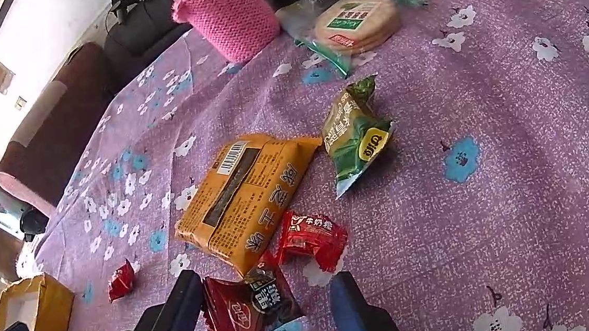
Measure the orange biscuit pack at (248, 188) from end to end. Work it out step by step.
Physical size ≈ 8.3 cm
Edge pixels: (211, 253), (278, 139)
Size in pixels = √((278 − 211)² + (253 − 139)²) = 132 px
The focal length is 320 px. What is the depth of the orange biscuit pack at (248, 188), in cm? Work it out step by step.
Distance from the camera = focal length × physical size ÷ size in pixels = 320 × 8.3 ÷ 132 = 20.1 cm
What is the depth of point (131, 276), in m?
0.253
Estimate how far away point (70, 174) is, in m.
1.353
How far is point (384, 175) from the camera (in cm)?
16.4
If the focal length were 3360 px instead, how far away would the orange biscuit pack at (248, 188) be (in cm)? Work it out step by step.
Distance from the camera = focal length × physical size ÷ size in pixels = 3360 × 8.3 ÷ 132 = 211.3 cm
